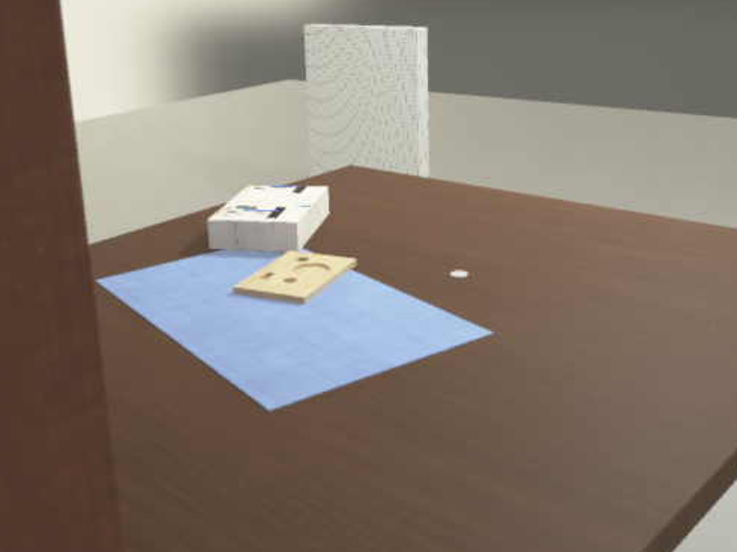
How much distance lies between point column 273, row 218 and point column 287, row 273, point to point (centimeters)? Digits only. 13.6
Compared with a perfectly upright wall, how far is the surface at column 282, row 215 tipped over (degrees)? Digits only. 89
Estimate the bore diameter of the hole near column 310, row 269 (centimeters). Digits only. 4.9
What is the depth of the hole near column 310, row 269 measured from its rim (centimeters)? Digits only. 0.4
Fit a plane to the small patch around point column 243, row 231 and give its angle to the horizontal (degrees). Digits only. 90
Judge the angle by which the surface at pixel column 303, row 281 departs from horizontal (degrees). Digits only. 3
